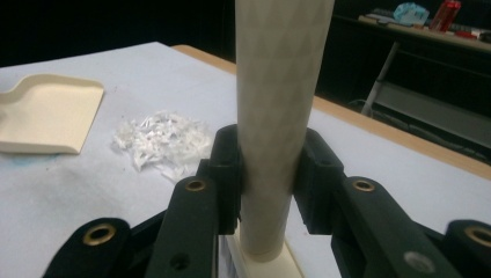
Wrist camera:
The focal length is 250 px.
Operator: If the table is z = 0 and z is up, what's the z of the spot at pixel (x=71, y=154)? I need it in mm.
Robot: about 0 millimetres
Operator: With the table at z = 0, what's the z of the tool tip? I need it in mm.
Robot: about 150 millimetres
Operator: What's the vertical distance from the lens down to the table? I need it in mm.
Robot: about 219 millimetres
